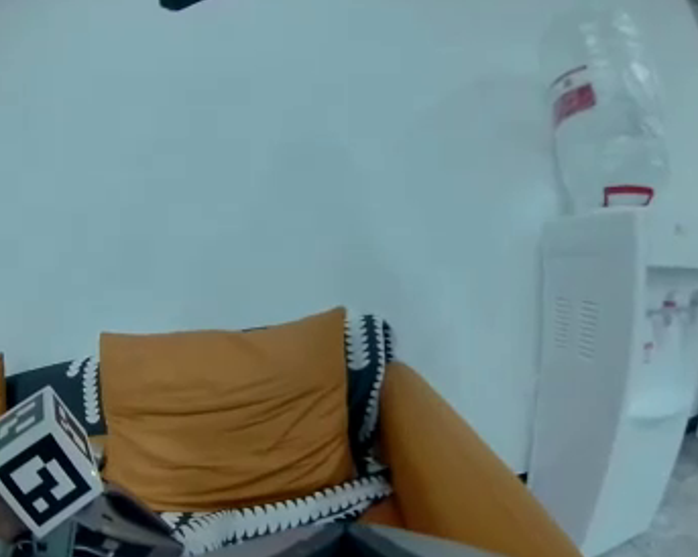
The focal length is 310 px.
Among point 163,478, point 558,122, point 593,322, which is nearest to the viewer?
point 163,478

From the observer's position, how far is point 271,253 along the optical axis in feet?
2.335

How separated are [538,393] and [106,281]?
3.855 ft

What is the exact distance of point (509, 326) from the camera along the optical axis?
0.739 m

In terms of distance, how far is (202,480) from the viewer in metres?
0.414

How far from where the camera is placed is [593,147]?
554 millimetres

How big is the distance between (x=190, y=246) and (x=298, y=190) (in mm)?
283

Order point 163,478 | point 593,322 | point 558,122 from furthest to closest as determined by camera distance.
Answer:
1. point 558,122
2. point 593,322
3. point 163,478

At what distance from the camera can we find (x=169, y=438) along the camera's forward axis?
449 millimetres

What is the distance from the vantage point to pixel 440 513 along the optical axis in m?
0.233

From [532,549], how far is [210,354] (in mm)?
553

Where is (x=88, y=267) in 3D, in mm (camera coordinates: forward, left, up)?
(683, 674, 69)

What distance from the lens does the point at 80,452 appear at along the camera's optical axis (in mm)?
156

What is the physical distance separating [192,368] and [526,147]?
0.922 metres

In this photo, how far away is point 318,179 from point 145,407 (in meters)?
0.598

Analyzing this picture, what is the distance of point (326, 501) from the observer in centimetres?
39.9

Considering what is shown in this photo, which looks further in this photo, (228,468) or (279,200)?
(279,200)

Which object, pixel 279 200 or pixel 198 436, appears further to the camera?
pixel 279 200

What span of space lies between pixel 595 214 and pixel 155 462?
0.965 metres

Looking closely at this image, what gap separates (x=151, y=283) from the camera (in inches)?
27.33

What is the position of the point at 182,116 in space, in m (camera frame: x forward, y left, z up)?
(0.696, 0.393, 0.410)

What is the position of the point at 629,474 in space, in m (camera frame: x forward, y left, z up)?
(0.438, -0.638, -0.386)

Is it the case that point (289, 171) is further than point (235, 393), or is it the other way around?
point (289, 171)
